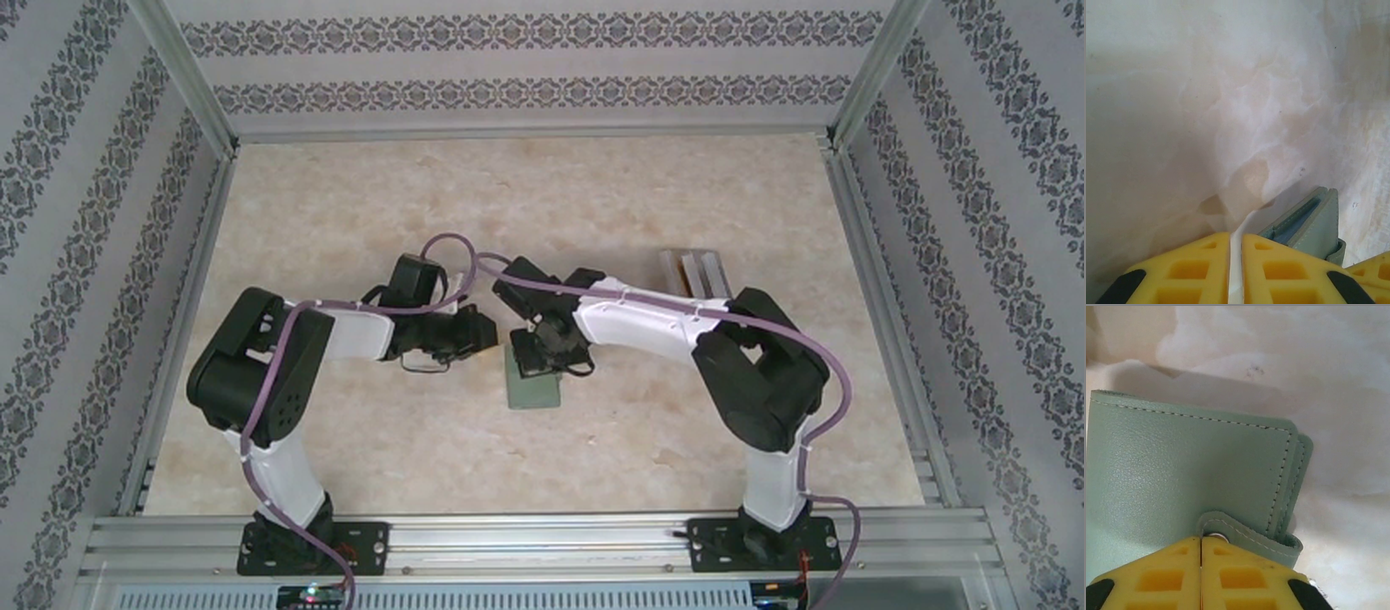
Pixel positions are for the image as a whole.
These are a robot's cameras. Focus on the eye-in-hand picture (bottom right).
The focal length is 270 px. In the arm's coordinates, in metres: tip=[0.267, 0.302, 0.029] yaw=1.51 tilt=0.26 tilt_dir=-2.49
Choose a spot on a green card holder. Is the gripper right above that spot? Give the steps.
Green card holder: pixel (1180, 467)
Spot straight below the gripper: (1210, 521)
Gap right in the image ≈ -0.008 m
Gap up in the image ≈ 0.030 m
Image right, in the arm's axes = (cos(yaw), sin(yaw)) = (cos(1.51), sin(1.51)) = (0.061, 0.998)
Image up, in the arm's axes = (-sin(yaw), cos(yaw)) = (-0.998, 0.061)
Move = gap right · image right + gap up · image up = -0.008 · (0.061, 0.998) + 0.030 · (-0.998, 0.061) = (-0.030, -0.006) m
New position = tip + move = (0.267, 0.302) + (-0.030, -0.006) = (0.237, 0.296) m
Distance to move = √((-0.030)² + (-0.006)²) = 0.031 m
Lined up (within 0.02 m)? 0.031 ≥ 0.02, so no
